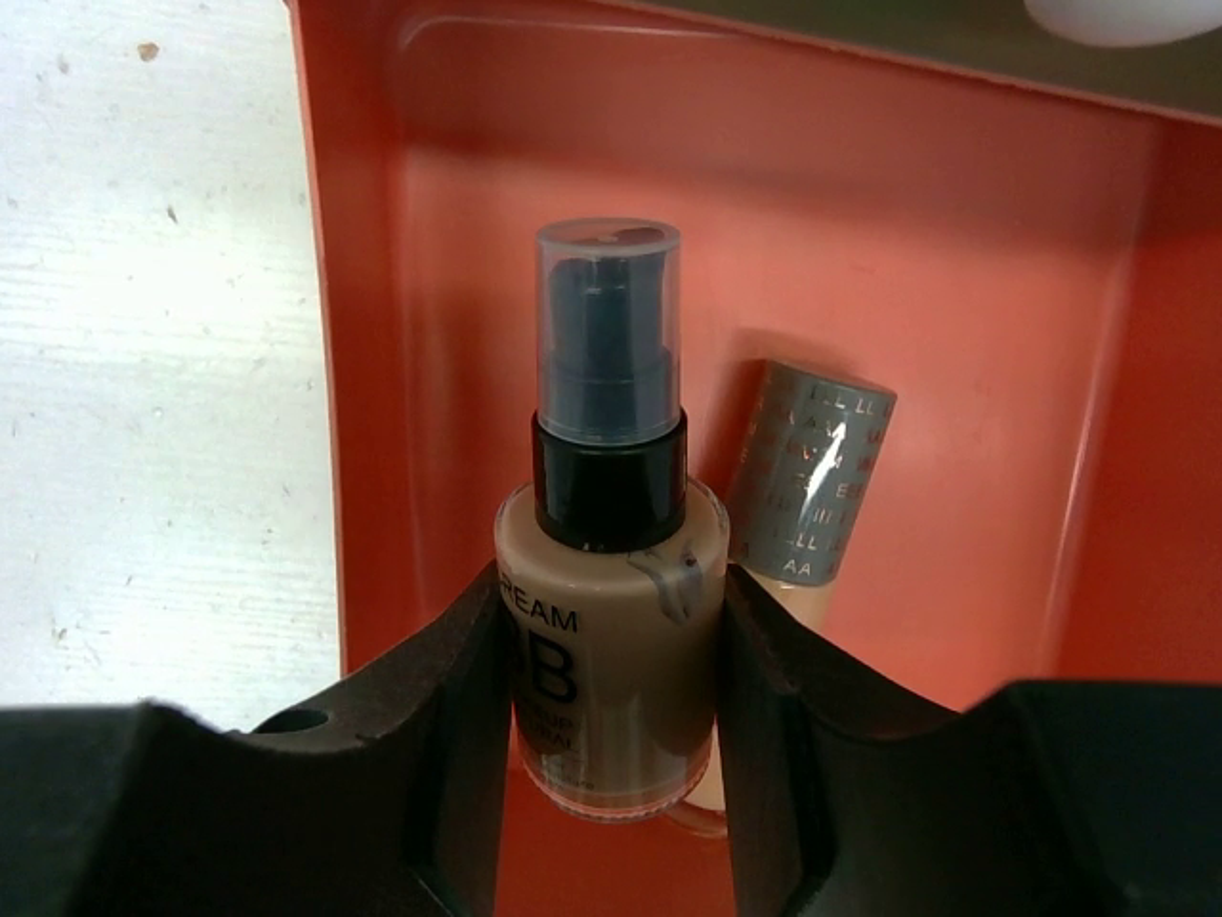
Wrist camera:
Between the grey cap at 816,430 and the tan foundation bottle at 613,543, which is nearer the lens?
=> Looking at the tan foundation bottle at 613,543 and the grey cap at 816,430, what sits nearer the lens is the tan foundation bottle.
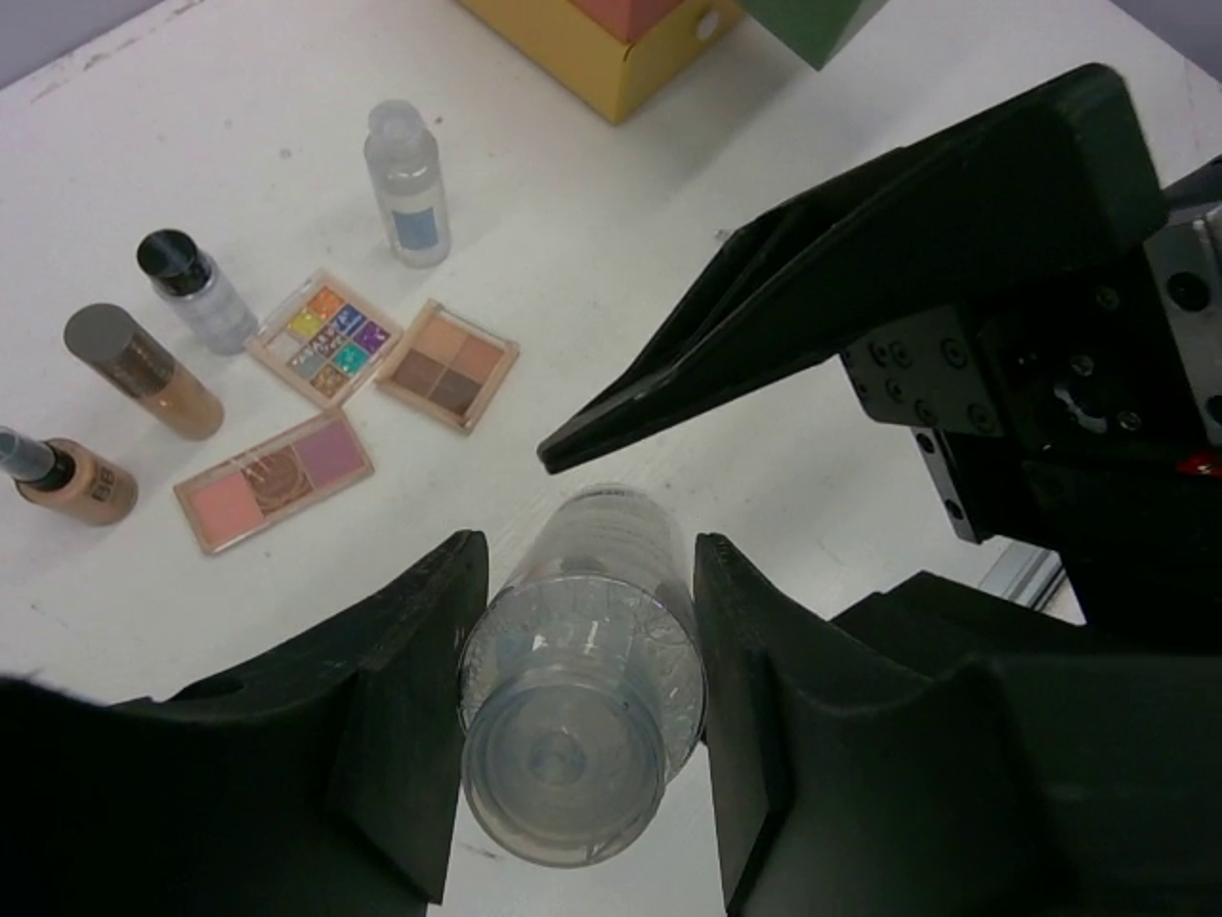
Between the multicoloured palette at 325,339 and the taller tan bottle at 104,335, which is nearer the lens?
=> Looking at the taller tan bottle at 104,335 and the multicoloured palette at 325,339, what sits nearer the lens is the taller tan bottle.
